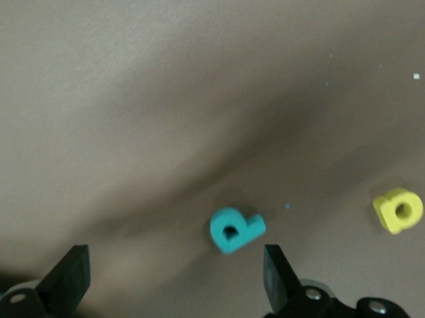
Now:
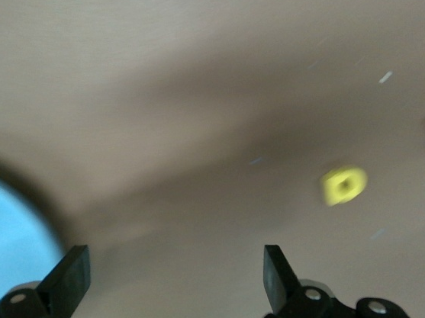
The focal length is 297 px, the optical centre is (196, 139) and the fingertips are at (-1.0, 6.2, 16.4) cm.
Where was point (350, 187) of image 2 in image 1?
[409, 212]
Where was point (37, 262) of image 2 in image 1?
out of view
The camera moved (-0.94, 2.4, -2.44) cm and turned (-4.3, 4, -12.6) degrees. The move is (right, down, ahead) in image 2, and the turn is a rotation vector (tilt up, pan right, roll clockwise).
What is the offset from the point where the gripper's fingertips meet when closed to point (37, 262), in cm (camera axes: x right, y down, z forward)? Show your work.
Match in image 1: out of view, so can't triangulate
Depth ~ 22.8 cm
Right of the camera ~ -12.3 cm
Down from the camera ~ 9.6 cm
From the fingertips = (right, down, depth) - fingertips = (-12.3, 9.6, 22.8) - (-1.0, 6.2, 16.4) = (-11.3, 3.4, 6.4) cm
Would closing now pinch that exact spot? no
